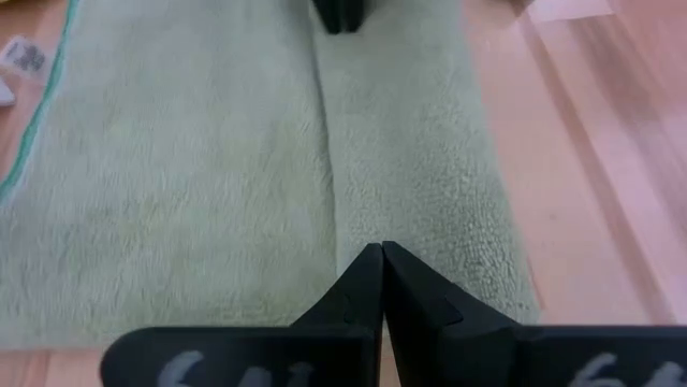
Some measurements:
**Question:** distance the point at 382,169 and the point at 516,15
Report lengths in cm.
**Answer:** Roughly 11.8 cm

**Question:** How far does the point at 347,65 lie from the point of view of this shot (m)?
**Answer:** Roughly 0.158 m

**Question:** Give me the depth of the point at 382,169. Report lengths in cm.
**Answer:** Roughly 13.7 cm

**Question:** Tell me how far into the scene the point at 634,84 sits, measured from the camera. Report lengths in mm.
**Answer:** Roughly 159 mm

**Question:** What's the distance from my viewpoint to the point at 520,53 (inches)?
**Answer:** Roughly 6.6 in

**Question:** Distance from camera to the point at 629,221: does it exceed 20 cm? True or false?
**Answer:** False

